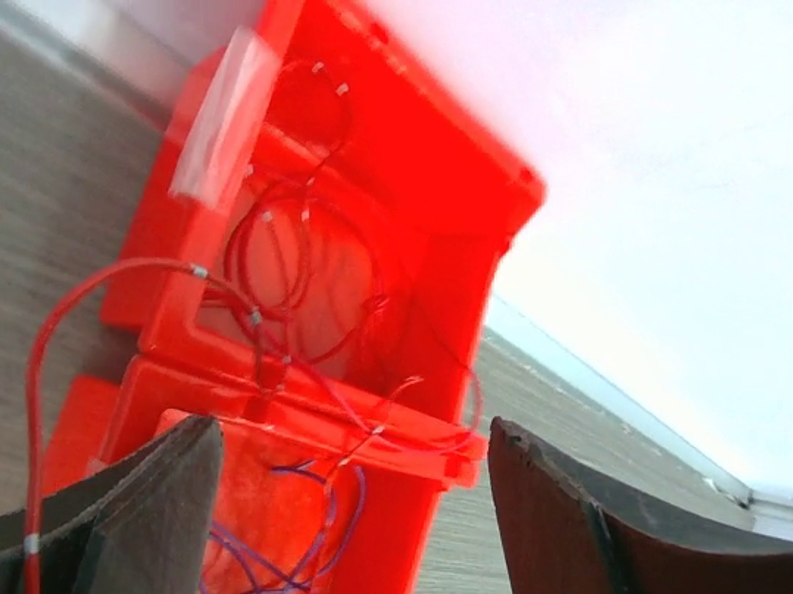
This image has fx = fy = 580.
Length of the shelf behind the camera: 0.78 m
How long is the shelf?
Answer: The shelf is 0.78 m long.
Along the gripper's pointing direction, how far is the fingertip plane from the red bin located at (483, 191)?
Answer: approx. 12.9cm
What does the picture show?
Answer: Two dark gripper fingers are held over red plastic bins containing red and purple wires, on a grey wood-look surface beside a white wall.
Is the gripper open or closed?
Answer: The gripper is open.
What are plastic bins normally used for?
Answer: They are normally used for storing and sorting small items.
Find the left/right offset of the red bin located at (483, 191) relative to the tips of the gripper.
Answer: 5.4cm to the right
